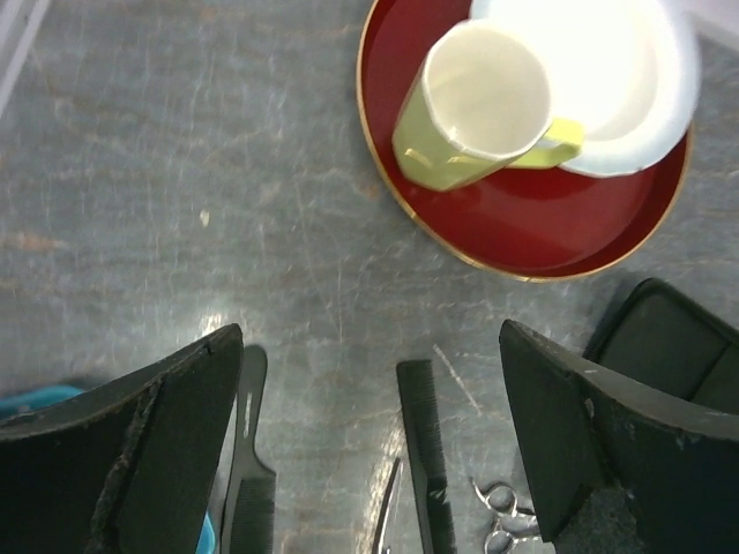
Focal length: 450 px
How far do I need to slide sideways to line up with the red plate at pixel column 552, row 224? Around 154 millimeters right.
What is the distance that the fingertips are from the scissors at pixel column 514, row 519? It measures 303 millimeters.
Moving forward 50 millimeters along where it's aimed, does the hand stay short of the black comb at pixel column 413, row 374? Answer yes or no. Yes.
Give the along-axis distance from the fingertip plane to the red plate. Around 203 millimeters forward.
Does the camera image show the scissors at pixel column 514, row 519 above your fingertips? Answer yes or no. No.
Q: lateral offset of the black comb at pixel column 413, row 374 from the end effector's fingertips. 32 millimeters right, more or less.
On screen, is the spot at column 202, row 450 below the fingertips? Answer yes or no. Yes.
